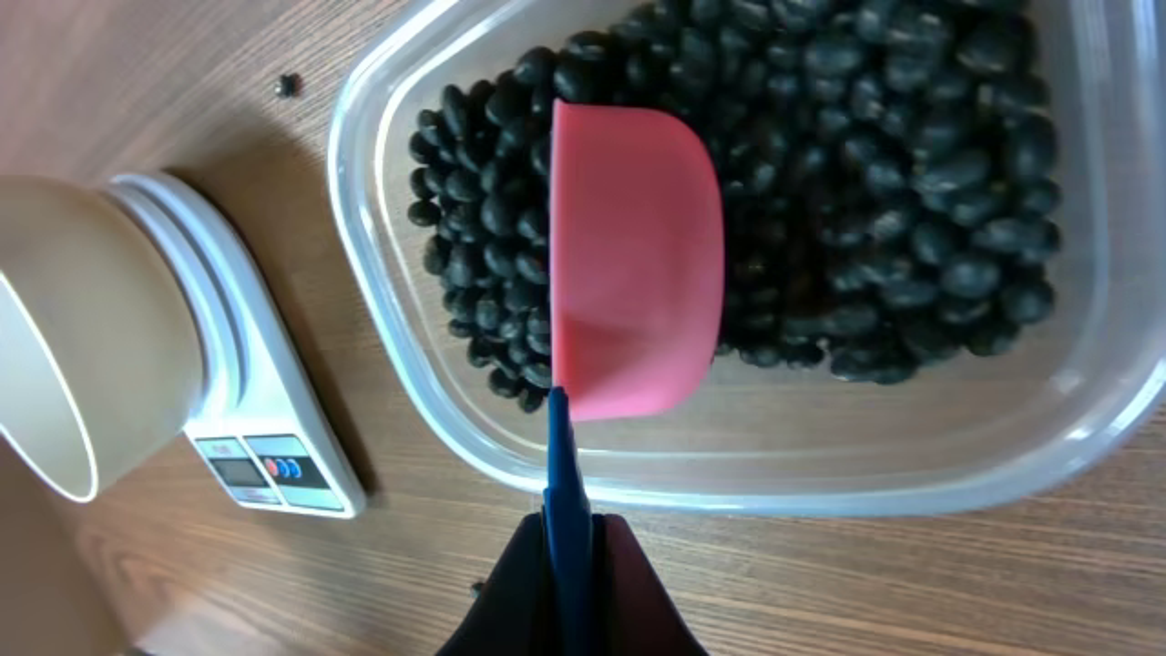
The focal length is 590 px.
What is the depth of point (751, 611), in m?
0.23
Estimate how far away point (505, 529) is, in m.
0.29
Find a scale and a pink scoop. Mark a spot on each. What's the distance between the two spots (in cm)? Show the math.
Scale: at (257, 429), depth: about 34.2 cm
Pink scoop: at (638, 228), depth: about 11.7 cm
Offset across the image: about 21.3 cm
Depth offset = 34.2 - 11.7 = 22.5 cm
Distance = sqrt(offset across the image^2 + depth offset^2) = sqrt(21.3^2 + 22.5^2) = 31.0 cm
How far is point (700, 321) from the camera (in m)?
0.12
